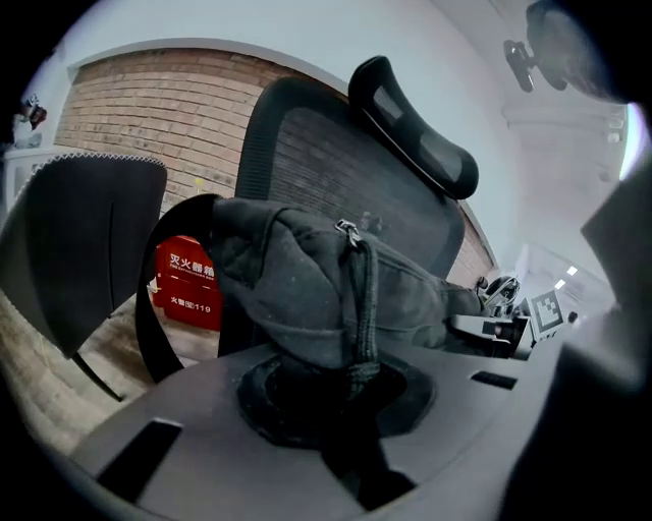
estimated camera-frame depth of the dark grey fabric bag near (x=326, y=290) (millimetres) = 82
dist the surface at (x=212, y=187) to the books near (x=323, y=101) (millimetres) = not found
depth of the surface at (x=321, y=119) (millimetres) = 167
